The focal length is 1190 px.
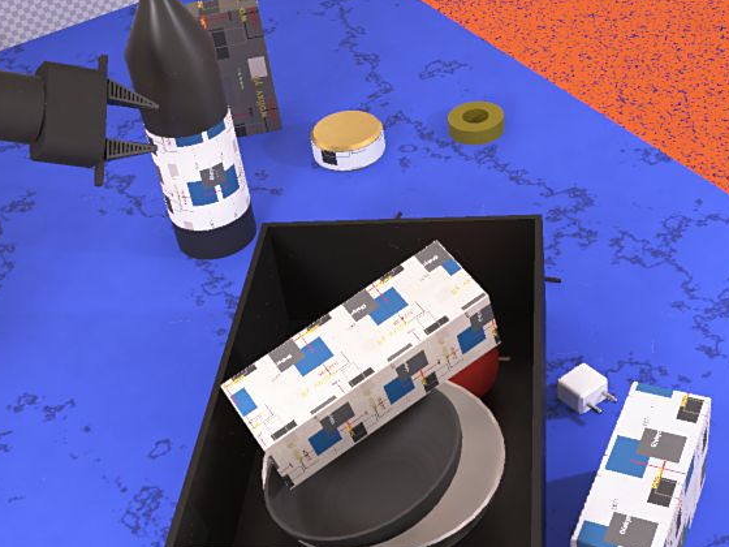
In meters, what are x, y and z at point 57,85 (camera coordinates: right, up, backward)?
(-0.258, 0.158, -1.006)

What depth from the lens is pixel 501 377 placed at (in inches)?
42.52

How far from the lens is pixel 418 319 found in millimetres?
882

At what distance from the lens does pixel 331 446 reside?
2.938 ft

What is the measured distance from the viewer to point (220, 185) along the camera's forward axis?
1.227m

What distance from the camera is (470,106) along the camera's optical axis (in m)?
1.417

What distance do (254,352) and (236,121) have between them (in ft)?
1.561

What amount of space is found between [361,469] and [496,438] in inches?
4.36

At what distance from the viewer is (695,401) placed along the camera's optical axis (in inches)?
35.49

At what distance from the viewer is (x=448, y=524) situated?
949 millimetres

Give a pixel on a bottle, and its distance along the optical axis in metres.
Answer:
(188,123), 1.172 metres

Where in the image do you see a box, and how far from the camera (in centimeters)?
[642,499], 83.6 centimeters

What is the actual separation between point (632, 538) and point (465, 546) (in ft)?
0.551

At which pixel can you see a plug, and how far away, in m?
(583, 390), 1.024 m

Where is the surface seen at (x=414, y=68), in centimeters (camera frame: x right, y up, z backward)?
(6.5, 26.7, -154.2)

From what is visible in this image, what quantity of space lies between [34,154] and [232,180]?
0.850 ft

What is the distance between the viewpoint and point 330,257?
1.122 m
